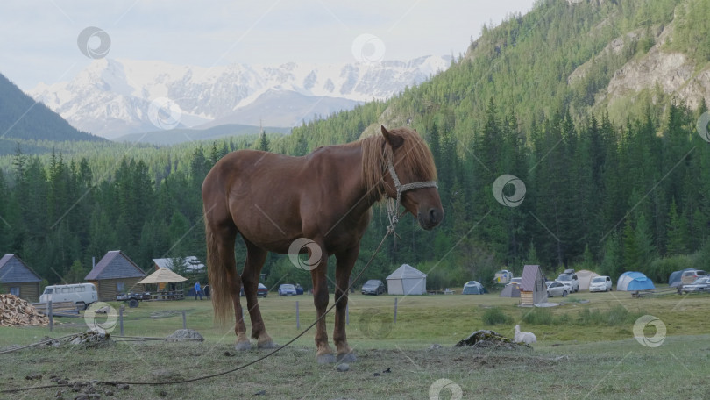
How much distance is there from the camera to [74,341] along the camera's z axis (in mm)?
9328

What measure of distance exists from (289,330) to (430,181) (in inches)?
1038

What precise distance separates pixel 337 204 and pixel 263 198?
127cm

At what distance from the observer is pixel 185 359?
8.31m

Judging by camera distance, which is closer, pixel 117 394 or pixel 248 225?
pixel 117 394

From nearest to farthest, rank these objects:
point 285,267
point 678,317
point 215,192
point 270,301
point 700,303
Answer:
point 215,192
point 678,317
point 700,303
point 270,301
point 285,267

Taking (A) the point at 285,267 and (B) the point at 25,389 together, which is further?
(A) the point at 285,267

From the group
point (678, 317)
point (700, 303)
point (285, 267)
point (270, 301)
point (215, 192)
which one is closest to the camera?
point (215, 192)

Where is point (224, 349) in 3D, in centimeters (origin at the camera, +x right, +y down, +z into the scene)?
(-179, 206, 909)

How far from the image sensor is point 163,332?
30641 millimetres

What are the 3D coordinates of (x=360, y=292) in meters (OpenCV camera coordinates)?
(0.66, 10.67, 76.25)

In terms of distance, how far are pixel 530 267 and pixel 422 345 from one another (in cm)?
3607

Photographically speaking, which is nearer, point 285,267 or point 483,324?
point 483,324

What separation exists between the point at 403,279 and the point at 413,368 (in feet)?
217

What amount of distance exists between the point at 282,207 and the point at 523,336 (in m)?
10.5

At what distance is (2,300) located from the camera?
3475 cm

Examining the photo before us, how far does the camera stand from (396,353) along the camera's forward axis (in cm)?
873

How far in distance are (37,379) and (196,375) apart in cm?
160

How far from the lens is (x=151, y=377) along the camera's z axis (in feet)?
22.8

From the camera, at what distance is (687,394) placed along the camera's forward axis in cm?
556

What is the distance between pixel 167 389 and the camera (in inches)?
252

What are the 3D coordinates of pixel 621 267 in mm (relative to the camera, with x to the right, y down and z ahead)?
(29363, 7498, 72938)

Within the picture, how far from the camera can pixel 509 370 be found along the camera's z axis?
7047 mm
